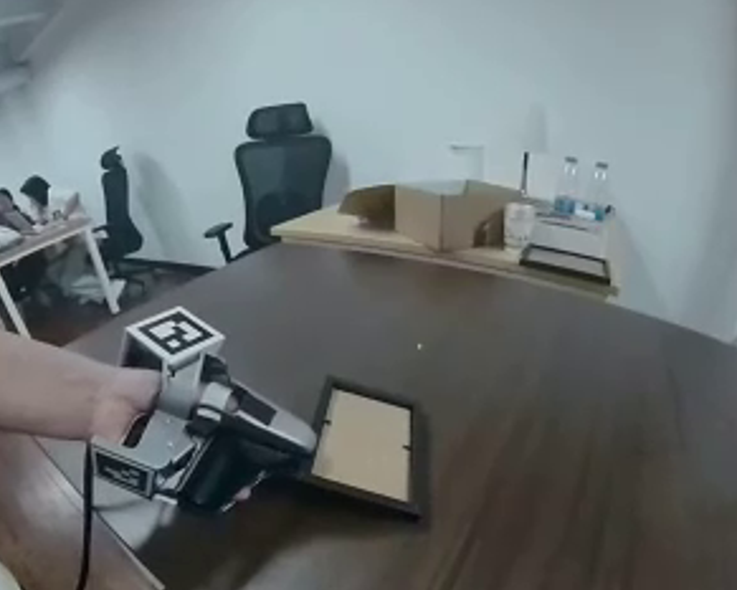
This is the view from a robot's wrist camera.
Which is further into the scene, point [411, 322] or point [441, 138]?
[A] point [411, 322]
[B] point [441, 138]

B

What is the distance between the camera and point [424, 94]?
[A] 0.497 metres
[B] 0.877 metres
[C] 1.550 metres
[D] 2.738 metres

C

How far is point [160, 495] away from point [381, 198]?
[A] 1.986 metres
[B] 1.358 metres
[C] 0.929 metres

C

